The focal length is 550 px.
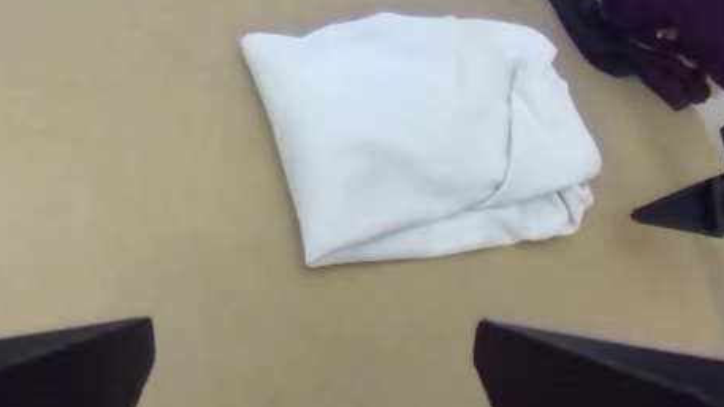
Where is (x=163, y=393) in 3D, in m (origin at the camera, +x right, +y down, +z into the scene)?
(-0.115, 0.113, 0.294)

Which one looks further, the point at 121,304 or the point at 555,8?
the point at 555,8

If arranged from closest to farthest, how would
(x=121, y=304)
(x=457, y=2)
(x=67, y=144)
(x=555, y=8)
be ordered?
(x=121, y=304) < (x=67, y=144) < (x=457, y=2) < (x=555, y=8)

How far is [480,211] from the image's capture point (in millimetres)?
438

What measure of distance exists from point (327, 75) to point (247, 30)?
0.110 meters

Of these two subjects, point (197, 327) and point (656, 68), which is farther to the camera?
point (656, 68)

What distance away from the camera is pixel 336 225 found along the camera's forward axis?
0.368 meters

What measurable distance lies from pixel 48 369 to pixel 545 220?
442 millimetres

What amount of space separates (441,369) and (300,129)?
0.200m

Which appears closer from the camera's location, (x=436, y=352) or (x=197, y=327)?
(x=197, y=327)

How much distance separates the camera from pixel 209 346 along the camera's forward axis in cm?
32.0

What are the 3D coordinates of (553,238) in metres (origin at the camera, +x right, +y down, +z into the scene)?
(0.179, 0.032, 0.486)

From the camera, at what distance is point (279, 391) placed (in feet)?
1.059

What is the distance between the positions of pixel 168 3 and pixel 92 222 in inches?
9.29

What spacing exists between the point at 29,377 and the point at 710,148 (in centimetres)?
91.5

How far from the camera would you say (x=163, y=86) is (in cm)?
40.7

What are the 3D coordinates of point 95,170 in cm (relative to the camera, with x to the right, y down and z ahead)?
(-18.5, -2.3, 34.9)

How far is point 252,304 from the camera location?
346 millimetres

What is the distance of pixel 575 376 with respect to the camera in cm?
7.6

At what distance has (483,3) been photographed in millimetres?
665

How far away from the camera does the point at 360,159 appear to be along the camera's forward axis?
1.277 ft

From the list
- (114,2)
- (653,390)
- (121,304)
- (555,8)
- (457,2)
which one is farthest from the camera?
(555,8)

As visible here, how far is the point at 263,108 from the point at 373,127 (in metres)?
0.094
